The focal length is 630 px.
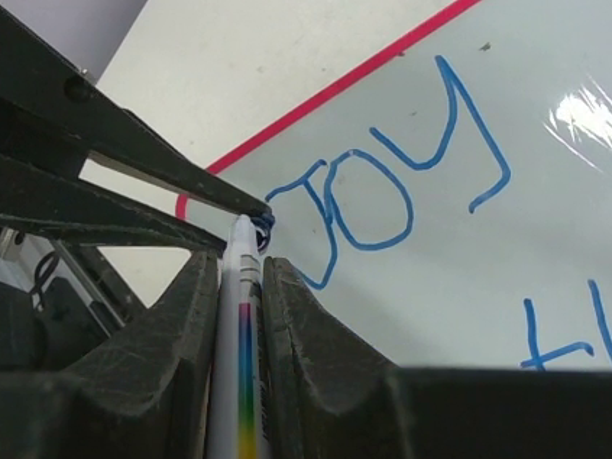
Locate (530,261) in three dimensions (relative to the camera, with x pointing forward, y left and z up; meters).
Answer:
(0.299, -0.102, -0.014)

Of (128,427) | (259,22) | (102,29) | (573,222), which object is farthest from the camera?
(102,29)

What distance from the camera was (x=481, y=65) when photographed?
0.285 metres

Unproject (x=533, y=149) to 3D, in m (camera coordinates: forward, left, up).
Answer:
(0.287, -0.100, 0.036)

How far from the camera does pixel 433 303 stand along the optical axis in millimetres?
318

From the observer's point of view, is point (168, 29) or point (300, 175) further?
point (168, 29)

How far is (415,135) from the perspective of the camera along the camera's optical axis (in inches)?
11.85

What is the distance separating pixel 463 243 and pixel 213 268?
19.6cm

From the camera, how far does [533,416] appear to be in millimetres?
33

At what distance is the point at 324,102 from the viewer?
31.1 cm

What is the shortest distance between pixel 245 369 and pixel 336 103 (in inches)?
8.86

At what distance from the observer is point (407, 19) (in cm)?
50.5

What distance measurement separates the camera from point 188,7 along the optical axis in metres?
0.663

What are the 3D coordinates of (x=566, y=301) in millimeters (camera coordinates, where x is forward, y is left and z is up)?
(298, -118, -32)

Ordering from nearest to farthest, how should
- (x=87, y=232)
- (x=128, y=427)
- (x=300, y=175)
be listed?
(x=128, y=427) → (x=87, y=232) → (x=300, y=175)

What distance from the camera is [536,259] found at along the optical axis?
0.297m

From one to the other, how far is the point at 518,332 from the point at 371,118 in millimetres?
123

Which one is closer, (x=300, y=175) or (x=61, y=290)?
(x=300, y=175)

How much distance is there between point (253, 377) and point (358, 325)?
23.7 cm

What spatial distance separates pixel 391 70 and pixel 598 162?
0.099 metres

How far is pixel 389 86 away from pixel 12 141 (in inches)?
7.07

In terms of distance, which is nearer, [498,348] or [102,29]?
[498,348]

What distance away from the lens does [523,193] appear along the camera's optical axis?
29.2cm
